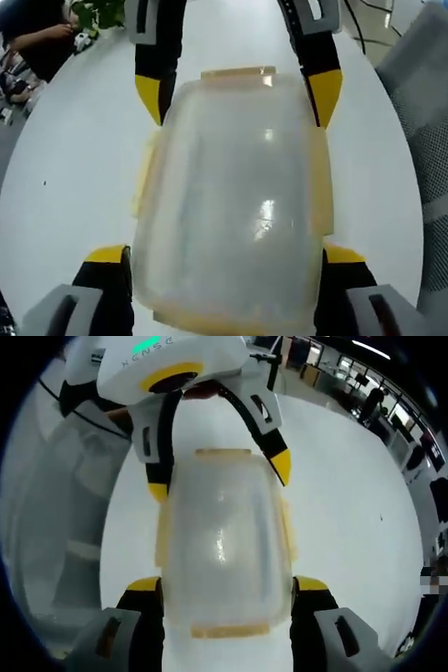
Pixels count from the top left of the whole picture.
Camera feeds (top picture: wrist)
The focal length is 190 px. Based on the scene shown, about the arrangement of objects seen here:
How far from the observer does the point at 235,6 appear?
0.37m

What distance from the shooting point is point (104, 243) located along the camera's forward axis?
0.19 meters

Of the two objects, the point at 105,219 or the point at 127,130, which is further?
the point at 127,130

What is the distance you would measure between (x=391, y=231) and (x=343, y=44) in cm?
29.2

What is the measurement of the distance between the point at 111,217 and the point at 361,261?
0.798 ft

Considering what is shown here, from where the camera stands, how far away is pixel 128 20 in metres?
0.08

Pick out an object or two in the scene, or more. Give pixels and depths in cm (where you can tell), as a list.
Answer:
- person (37, 19)
- white table (73, 183): 24.5 cm
- clear plastic food container (233, 202)

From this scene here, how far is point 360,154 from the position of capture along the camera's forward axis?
15.8 centimetres

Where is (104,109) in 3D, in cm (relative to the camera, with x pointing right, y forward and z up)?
(-22.6, 30.0, 10.6)

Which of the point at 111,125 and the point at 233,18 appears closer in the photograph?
the point at 111,125

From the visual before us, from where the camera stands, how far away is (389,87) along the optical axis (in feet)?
0.61

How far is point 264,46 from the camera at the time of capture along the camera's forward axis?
25.9cm

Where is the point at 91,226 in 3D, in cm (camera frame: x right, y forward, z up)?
(-17.4, 20.3, -7.9)

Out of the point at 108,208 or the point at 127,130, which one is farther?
the point at 127,130

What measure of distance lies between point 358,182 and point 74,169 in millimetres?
398

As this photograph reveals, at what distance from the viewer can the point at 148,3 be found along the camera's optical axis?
0.07 m

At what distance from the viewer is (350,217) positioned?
0.456 ft

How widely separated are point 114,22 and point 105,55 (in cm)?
12.7
